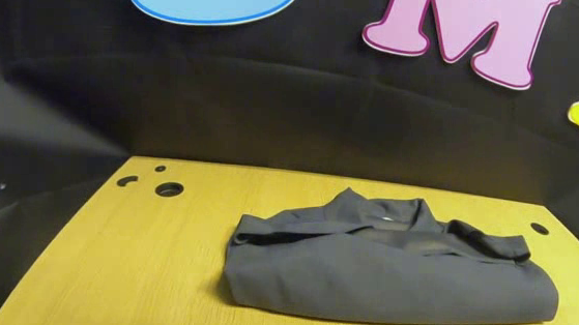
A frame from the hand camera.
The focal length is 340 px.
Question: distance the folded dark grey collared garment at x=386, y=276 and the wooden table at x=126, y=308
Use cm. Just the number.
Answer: 32.6

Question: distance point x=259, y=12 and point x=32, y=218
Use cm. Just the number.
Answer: 66.7

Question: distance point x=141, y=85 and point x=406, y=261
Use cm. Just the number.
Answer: 56.5

